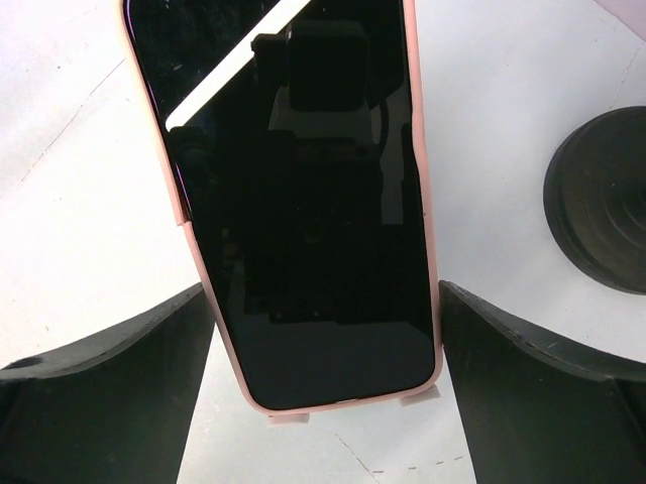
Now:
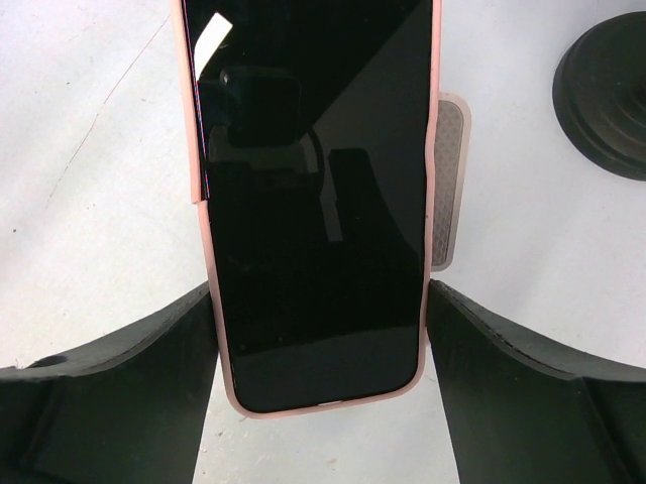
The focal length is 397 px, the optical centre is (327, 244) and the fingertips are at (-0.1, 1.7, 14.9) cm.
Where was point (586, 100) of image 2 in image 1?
[575, 195]
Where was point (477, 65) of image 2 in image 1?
[475, 128]
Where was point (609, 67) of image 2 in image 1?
[607, 164]
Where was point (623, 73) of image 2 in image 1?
[621, 174]
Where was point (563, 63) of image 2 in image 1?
[562, 148]
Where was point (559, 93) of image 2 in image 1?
[550, 180]
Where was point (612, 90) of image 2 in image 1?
[603, 190]
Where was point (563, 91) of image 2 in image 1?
[554, 180]
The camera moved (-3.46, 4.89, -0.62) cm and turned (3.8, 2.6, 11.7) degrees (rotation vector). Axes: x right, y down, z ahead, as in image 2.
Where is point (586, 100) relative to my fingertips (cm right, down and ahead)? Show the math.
Match in image 1: (575, 195)
Lens distortion: small
Without the rotation = (575, 195) rotated by (-3.8, -2.6, -11.7) degrees = (537, 177)
Parallax in y = 177 − 100 = 77 px
Pixels from centre = 177 − 244 = -67 px
Depth = (focal length × move down − pixels from centre × move ahead) / parallax = (397 × 4.89 − (-67) × (-0.62)) / 77 = (1941.33 − 41.54) / 77 = 1899.79 / 77 = 24.7 cm
Right of the camera ≈ 16.4 cm
Down from the camera ≈ -9.2 cm
From the fingertips = (right, down, depth) − fingertips = (16.4, -9.2, 24.7) − (-0.1, 1.7, 14.9) = (16.5, -10.9, 9.8) cm
Is that point where the fingertips would close? no
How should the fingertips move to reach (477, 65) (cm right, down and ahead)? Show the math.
Match in image 1: (475, 128)
Lens distortion: small
Without the rotation = (475, 128) rotated by (-3.8, -2.6, -11.7) degrees = (429, 133)
Parallax in y = 133 − 65 = 68 px
Pixels from centre = 133 − 244 = -111 px
Depth = (focal length × move down − pixels from centre × move ahead) / parallax = (397 × 4.89 − (-111) × (-0.62)) / 68 = (1941.33 − 68.82) / 68 = 1872.51 / 68 = 27.5 cm
Right of the camera ≈ 10.6 cm
Down from the camera ≈ -12.7 cm
From the fingertips = (right, down, depth) − fingertips = (10.6, -12.7, 27.5) − (-0.1, 1.7, 14.9) = (10.7, -14.4, 12.6) cm
Is that point where the fingertips would close? no
